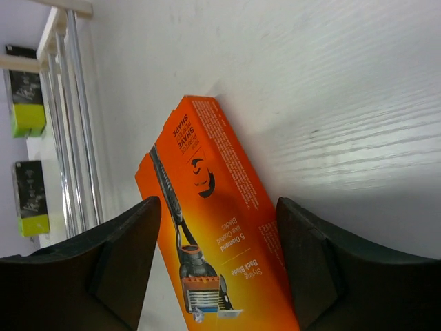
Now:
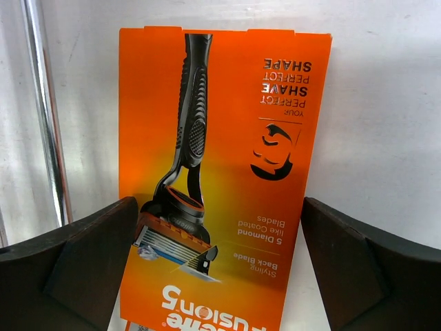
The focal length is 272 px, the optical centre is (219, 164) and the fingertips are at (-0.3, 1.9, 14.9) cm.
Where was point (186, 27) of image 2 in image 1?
[148, 150]
